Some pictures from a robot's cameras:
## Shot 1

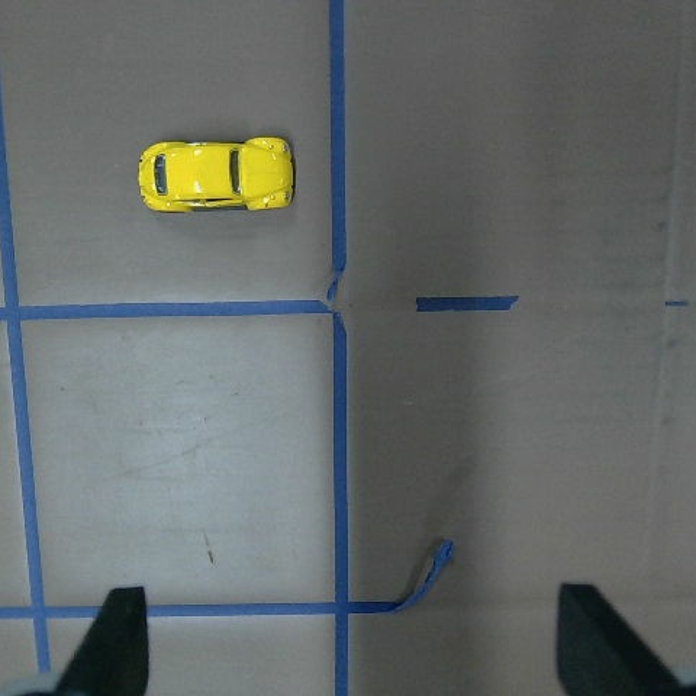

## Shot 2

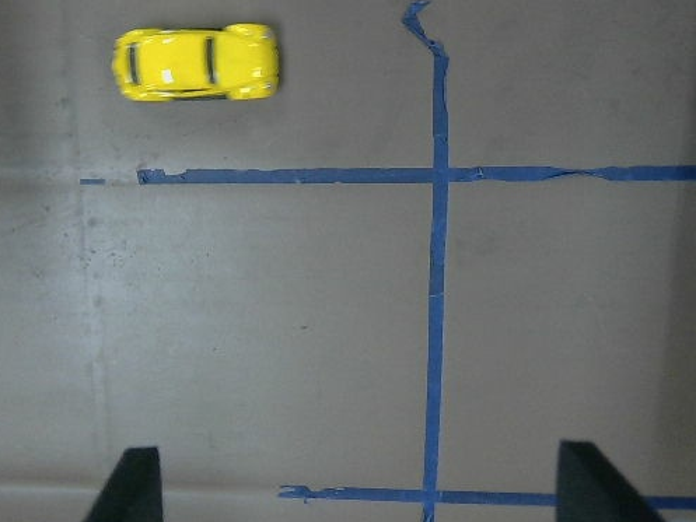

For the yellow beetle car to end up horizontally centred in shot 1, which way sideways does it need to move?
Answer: right
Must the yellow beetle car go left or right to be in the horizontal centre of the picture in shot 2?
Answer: right
